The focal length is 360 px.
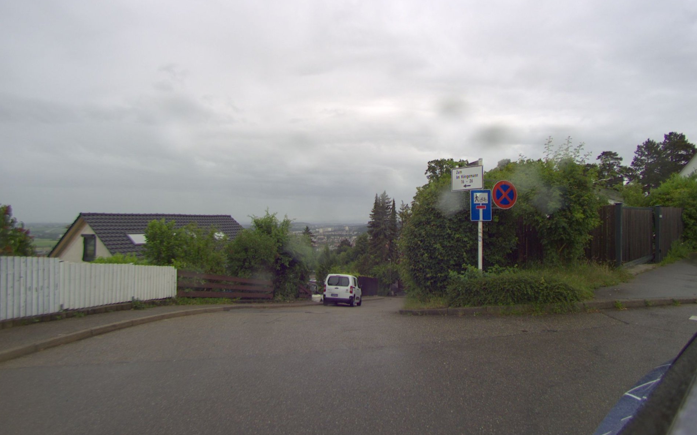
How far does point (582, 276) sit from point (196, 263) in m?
10.9

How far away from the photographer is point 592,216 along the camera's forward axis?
722cm

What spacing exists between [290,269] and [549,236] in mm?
14804

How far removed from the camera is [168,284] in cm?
1052

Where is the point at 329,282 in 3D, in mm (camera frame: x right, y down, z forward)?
(-1131, 3687, 21535)

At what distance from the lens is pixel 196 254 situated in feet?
40.2

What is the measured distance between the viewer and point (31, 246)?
23.1 feet

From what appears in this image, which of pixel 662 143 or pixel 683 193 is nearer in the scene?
pixel 683 193

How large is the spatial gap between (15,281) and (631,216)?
13042 mm

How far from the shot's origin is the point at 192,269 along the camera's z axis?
11.7 m

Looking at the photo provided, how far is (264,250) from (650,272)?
13.4m

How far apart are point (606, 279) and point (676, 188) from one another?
37.2 feet

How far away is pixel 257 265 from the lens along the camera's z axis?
16.1 metres

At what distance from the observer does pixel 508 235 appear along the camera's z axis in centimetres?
809

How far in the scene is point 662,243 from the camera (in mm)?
10840

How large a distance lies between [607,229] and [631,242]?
123 centimetres

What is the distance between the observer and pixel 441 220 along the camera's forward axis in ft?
27.1

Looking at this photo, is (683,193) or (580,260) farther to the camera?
(683,193)

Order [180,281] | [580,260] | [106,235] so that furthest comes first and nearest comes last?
[106,235], [180,281], [580,260]

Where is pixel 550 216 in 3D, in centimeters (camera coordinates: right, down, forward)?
(408, -2, 738)

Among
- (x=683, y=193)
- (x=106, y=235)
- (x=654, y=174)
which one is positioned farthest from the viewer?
(x=654, y=174)

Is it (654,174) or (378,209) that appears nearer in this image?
(378,209)

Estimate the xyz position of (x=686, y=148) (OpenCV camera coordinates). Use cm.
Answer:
(7363, -1457, 7999)
